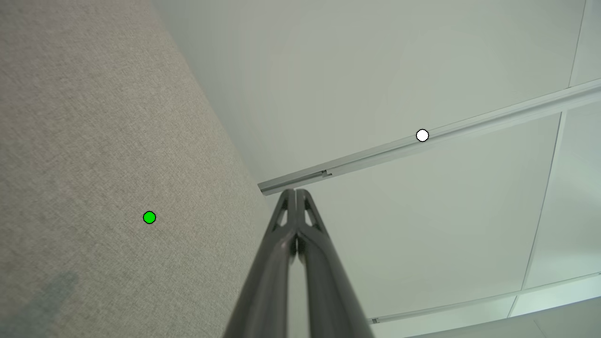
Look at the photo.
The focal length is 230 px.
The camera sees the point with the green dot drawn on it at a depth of 0.196 m.
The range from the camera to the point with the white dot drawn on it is 0.749 m.
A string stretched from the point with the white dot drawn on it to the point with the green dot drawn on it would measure 0.787 m.
